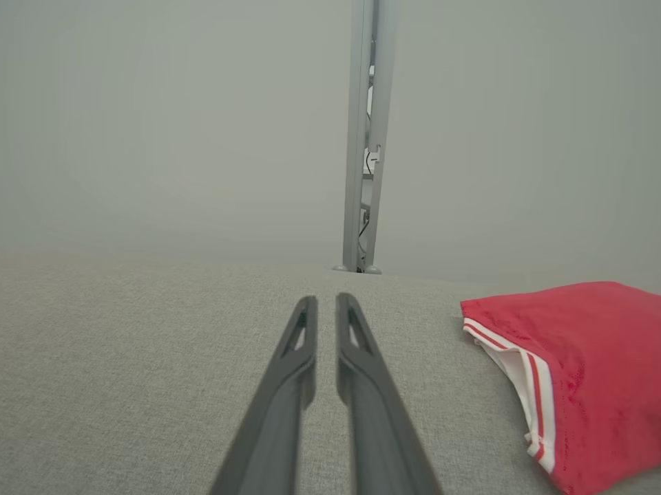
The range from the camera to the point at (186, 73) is 65.1 cm.
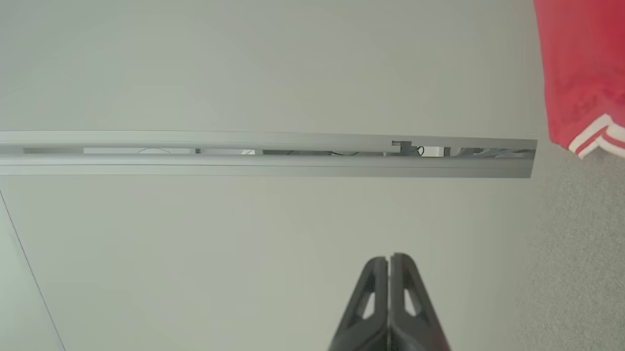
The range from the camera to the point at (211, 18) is 68.7 cm.
